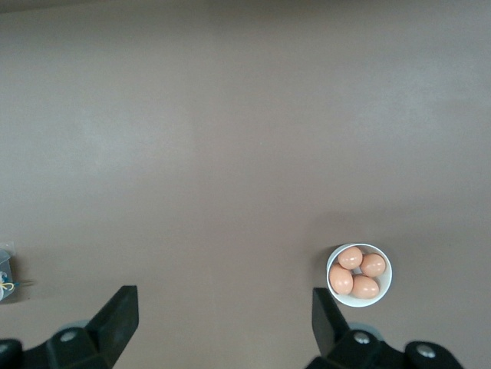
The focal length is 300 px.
- Report the distance the egg at (340, 277) lies ahead of the fingertips along the gripper's heading. (Unit: centimeters) A rough figure will do. Spell it out.
- Thirty-five centimetres.
- Based on this wrist cam shot, is the egg at (340, 277) left of where the TCP is now?
- No.
